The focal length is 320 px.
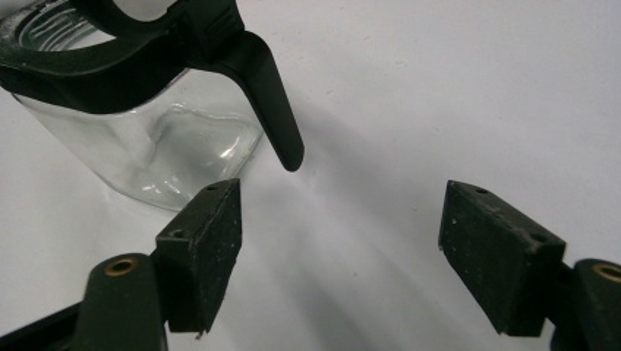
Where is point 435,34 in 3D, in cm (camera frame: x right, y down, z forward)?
(8.9, -10.0, 22.4)

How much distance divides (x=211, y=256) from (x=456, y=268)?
0.215ft

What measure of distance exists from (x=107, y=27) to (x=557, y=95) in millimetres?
211

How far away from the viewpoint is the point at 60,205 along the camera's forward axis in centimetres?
16.8

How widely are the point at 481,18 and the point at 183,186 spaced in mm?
234

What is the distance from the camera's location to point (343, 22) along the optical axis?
0.249 m

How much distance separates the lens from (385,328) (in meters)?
0.114

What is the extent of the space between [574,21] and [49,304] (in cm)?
34.0

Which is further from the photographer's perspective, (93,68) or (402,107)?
(402,107)

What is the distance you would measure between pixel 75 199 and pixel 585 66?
29.7 centimetres

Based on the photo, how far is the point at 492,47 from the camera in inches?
8.14

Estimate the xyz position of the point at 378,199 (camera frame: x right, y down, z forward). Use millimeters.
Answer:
(32, 11, 147)

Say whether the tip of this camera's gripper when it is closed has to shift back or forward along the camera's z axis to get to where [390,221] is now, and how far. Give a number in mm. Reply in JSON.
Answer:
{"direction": "forward", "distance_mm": 27}

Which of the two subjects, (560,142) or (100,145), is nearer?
(560,142)

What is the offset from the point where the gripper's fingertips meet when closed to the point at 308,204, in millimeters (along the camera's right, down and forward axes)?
(-10, 7, 38)

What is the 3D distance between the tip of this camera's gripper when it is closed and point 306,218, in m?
0.038

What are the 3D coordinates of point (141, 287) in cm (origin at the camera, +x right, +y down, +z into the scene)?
(-2.9, 2.0, 5.5)

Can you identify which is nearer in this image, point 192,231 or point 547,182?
point 192,231

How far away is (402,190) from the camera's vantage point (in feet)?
0.486

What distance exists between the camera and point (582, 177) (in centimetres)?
14.1

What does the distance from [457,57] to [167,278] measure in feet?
0.695

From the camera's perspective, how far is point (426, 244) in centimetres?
13.1

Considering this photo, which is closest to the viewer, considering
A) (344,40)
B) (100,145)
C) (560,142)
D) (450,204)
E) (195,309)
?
(195,309)

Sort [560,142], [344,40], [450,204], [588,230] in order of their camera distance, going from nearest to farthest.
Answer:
[450,204], [588,230], [560,142], [344,40]

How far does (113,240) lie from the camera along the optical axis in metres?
0.151

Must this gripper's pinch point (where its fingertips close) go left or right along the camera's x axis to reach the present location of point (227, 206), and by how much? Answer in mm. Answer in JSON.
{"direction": "left", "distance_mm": 30}

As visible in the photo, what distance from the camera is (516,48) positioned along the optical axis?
203 millimetres
